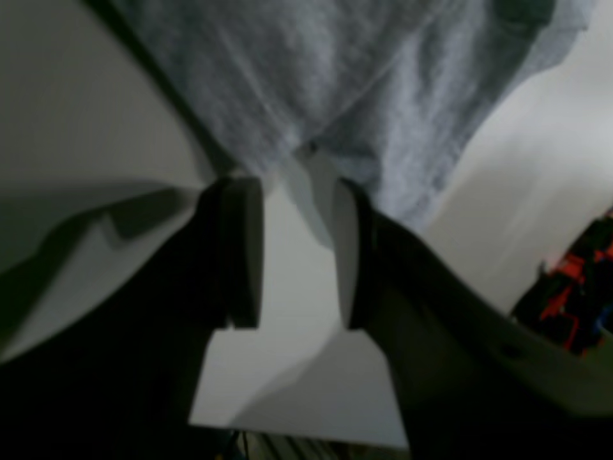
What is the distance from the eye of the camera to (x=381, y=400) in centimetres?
34.1

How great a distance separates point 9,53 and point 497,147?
258mm

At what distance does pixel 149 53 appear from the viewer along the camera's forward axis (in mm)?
90

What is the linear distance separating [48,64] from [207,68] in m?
0.039

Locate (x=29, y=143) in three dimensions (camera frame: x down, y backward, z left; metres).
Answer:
(-0.021, -0.084, 0.068)

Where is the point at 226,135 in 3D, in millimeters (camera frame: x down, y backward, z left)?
(-31, -114, 26)

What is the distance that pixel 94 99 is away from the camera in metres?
0.087

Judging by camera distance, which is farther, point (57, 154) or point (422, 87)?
point (422, 87)

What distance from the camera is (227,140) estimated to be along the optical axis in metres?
0.115

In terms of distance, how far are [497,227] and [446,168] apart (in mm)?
160

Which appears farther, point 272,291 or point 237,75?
point 272,291

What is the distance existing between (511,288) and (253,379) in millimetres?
369

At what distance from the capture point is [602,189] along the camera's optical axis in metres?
0.483

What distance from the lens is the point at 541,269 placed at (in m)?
0.474

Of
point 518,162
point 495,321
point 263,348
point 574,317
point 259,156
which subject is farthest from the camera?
point 574,317

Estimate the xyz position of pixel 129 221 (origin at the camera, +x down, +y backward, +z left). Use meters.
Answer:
(-0.003, -0.108, 0.055)

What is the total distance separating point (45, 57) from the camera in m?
0.077

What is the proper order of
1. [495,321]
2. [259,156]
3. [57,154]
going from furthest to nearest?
[259,156]
[57,154]
[495,321]

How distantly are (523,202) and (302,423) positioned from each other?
10.65 inches

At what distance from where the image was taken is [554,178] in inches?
13.65

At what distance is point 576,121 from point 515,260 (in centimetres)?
15.2

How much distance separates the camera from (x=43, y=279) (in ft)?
0.329

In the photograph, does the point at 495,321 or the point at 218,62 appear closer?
the point at 495,321
